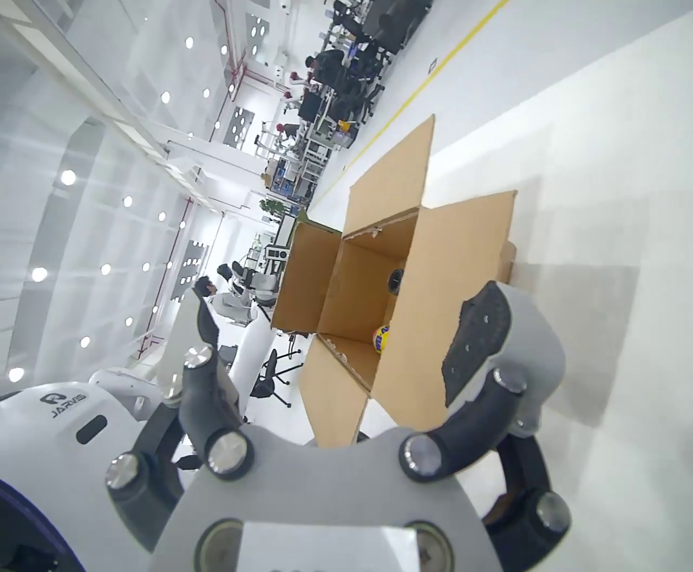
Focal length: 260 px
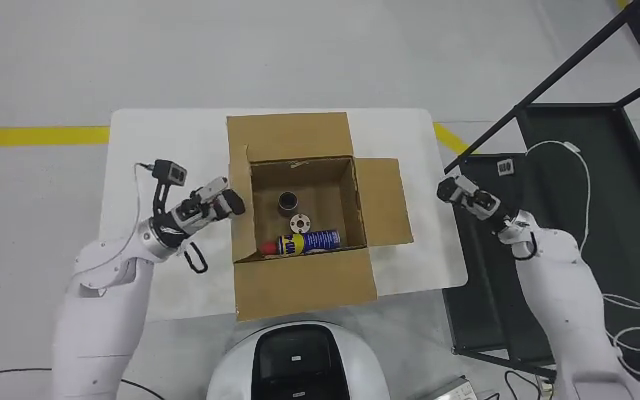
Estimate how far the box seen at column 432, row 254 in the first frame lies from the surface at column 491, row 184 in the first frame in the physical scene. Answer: 26.0 cm.
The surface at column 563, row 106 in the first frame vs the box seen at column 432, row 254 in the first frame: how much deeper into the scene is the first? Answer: 5.4 cm.
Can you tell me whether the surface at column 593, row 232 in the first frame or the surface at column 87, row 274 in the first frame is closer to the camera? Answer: The surface at column 593, row 232 in the first frame.
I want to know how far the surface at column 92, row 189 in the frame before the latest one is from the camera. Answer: 398.8 cm.
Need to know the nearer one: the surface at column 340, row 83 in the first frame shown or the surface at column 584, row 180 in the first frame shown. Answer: The surface at column 584, row 180 in the first frame shown.
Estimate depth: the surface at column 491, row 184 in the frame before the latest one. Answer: 42.4 cm.
